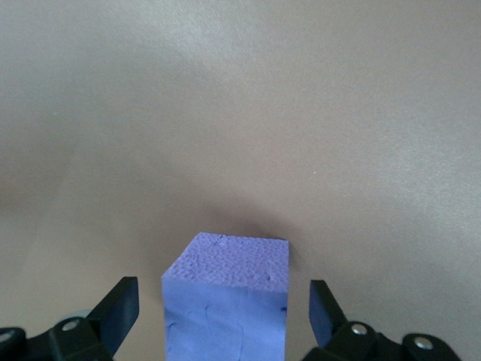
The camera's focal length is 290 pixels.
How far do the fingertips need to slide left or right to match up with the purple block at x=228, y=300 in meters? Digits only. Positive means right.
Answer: +0.004
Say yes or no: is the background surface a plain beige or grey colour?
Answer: Yes, it is.
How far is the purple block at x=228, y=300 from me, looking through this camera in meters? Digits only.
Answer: 0.127
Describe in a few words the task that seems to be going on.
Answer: Picking up a purple block
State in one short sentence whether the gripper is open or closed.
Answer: The gripper is open.
